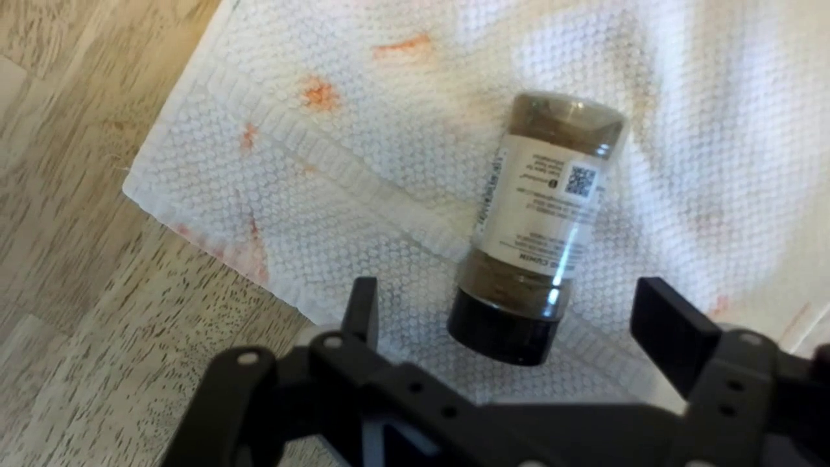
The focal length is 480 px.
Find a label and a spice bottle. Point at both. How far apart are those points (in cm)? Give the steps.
Label: at (537, 215), depth ≈ 18.6 cm
Spice bottle: at (563, 140), depth ≈ 18.1 cm
Difference in the image plane ≈ 2.9 cm
Depth difference = 18.6 − 18.1 = 0.5 cm
Distance = √(difference in the image plane² + depth difference²) = √(2.9² + 0.5²) = 2.9 cm
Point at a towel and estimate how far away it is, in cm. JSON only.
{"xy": [315, 157], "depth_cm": 21.5}
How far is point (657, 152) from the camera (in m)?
0.215
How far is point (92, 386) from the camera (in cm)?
23.6
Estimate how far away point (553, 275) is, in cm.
19.0
